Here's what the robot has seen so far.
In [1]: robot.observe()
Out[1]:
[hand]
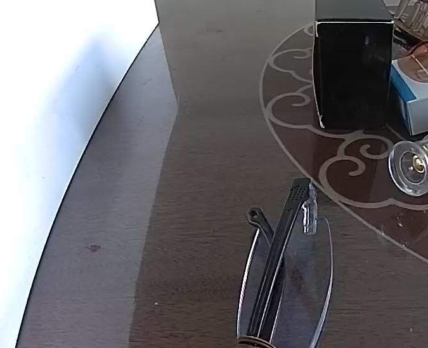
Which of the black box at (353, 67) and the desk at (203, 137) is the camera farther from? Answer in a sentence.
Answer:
That's the desk.
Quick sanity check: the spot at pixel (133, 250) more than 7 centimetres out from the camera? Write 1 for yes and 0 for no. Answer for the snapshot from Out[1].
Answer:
1
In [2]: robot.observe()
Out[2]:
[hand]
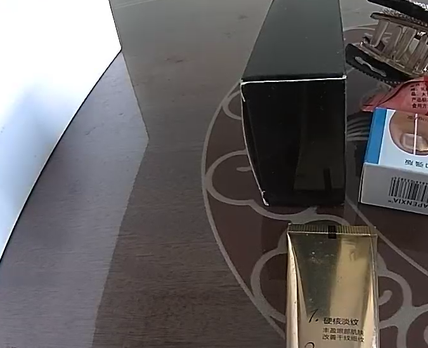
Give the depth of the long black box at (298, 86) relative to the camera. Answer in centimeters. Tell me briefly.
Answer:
Maybe 11.6 centimetres.
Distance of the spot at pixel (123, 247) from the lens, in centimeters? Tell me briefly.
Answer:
Maybe 15.7 centimetres.
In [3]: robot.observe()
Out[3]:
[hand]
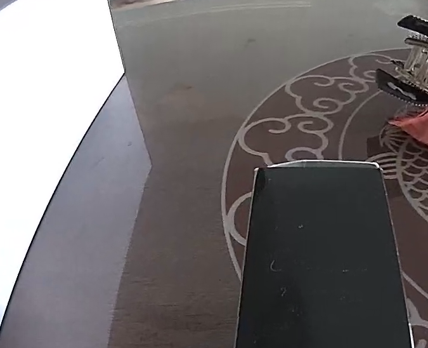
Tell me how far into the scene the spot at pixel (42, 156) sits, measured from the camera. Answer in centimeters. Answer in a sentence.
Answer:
That's 20.1 centimetres.
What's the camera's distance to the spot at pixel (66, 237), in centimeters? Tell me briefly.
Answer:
Close to 18.1 centimetres.
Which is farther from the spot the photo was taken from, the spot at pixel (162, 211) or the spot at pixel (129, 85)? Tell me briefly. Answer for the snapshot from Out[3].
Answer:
Probably the spot at pixel (129, 85).
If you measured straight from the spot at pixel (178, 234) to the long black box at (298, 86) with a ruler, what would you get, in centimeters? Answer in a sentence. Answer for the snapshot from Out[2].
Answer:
They're about 7.5 centimetres apart.
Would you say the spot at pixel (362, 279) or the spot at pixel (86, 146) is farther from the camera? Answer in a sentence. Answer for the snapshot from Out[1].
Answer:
The spot at pixel (86, 146) is the farther one.
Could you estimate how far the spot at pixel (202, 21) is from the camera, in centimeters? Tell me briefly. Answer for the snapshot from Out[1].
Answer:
34.5 centimetres.
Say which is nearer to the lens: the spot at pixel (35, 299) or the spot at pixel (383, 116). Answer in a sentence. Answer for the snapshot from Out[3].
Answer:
I'd say the spot at pixel (35, 299).
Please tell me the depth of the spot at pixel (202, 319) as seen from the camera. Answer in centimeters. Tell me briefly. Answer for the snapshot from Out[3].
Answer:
Roughly 13.4 centimetres from the viewpoint.
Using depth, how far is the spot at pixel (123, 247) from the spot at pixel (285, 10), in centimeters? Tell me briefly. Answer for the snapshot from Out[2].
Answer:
approx 12.1 centimetres
